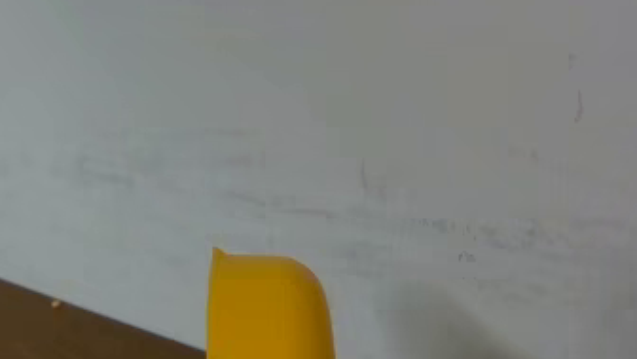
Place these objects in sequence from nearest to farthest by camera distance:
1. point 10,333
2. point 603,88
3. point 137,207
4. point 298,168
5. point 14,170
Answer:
point 603,88
point 298,168
point 137,207
point 14,170
point 10,333

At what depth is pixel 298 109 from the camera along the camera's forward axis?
0.29m

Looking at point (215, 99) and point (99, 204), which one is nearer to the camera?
point (215, 99)

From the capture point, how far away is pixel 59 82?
36.2 cm

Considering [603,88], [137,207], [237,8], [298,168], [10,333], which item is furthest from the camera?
[10,333]

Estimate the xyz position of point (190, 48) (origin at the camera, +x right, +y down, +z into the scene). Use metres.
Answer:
(-0.063, -0.065, 0.302)

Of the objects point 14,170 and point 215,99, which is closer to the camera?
point 215,99

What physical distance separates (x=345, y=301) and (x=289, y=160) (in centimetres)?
8.5

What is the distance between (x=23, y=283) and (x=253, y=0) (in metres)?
0.39

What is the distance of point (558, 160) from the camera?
0.814ft

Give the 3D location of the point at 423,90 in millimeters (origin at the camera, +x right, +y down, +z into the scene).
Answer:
(40, -35, 258)

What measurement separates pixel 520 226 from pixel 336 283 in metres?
0.10

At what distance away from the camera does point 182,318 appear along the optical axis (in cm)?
42.4

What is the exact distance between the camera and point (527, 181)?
258 mm

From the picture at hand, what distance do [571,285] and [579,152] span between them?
2.39 inches

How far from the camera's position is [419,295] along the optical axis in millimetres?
311

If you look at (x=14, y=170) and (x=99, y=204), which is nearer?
(x=99, y=204)

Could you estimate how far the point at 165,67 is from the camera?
31.4 centimetres

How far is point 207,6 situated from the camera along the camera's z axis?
0.28 m

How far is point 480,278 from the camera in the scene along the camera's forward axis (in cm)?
29.0

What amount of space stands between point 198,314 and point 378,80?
0.22 meters

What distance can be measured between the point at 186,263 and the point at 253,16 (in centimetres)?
17.6

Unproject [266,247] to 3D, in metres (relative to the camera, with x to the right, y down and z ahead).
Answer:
(-0.030, 0.038, 0.345)
